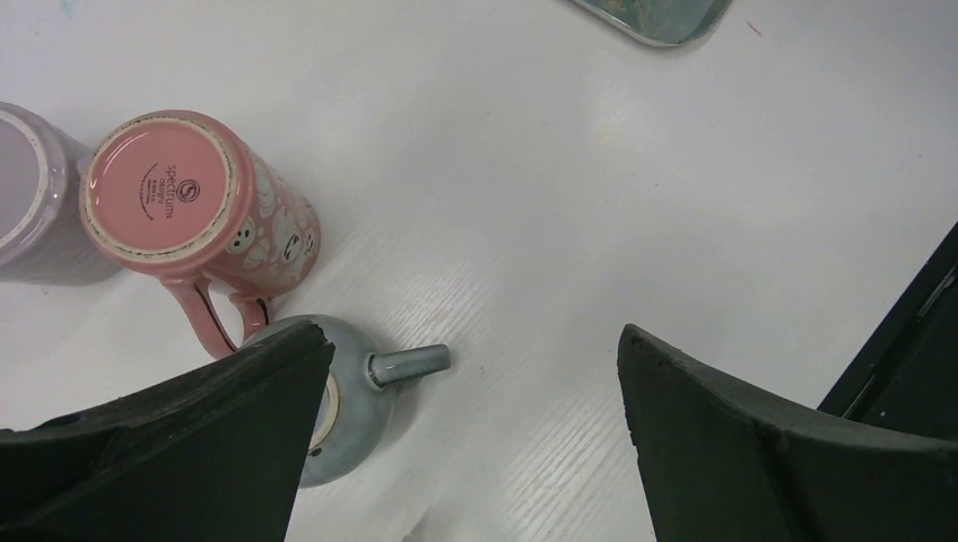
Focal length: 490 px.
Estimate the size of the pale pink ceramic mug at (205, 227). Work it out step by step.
Actual size ≈ 13.0 cm
Endpoints: (108, 135), (277, 295)
Apparent size = √((277 − 108)² + (295 − 135)²) = 233 px
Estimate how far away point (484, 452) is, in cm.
33.2
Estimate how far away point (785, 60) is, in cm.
38.6
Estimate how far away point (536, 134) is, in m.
0.370
